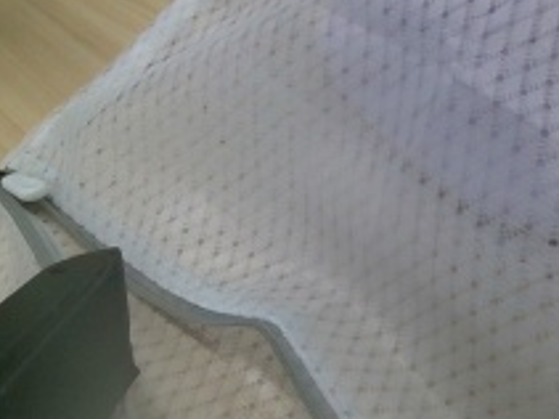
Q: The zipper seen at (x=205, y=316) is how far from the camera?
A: 18 centimeters
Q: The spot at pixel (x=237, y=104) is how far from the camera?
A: 21 centimeters
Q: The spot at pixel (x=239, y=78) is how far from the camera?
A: 21 centimeters
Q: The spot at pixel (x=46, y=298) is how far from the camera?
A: 8 centimeters
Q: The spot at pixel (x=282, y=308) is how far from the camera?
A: 17 centimeters
